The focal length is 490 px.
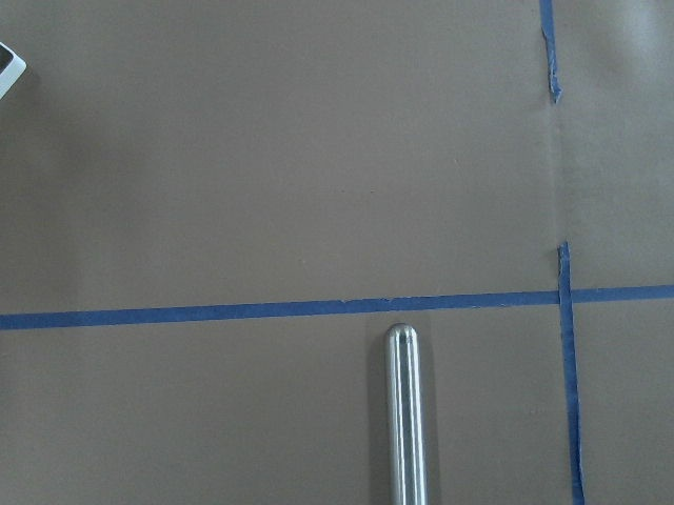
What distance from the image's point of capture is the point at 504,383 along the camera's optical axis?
0.354m

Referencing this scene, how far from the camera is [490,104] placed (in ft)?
1.204

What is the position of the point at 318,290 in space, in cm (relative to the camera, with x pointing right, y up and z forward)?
(-1.3, -2.5, 34.4)

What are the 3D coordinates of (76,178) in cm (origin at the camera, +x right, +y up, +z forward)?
(-17.6, 5.2, 32.9)

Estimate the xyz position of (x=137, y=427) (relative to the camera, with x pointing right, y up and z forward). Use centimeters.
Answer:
(-13.2, -11.4, 32.3)

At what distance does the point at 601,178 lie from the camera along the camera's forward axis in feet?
1.226

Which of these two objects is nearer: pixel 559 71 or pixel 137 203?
pixel 137 203

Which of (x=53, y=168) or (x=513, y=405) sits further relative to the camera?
(x=513, y=405)

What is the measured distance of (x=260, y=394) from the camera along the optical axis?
0.334m

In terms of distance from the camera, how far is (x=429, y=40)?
0.365 metres

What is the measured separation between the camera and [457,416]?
0.349m

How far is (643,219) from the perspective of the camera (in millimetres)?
376

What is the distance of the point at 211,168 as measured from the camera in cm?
34.0

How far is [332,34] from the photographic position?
14.03 inches

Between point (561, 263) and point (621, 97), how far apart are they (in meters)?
0.141

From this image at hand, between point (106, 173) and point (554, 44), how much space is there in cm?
34.3

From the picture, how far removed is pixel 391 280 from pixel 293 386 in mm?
101

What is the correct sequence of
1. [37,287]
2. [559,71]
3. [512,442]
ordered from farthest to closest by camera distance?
[559,71] > [512,442] > [37,287]

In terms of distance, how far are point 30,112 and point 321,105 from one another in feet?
0.647

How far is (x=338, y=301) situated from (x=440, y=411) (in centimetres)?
10.7

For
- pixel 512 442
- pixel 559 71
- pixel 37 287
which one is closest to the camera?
pixel 37 287
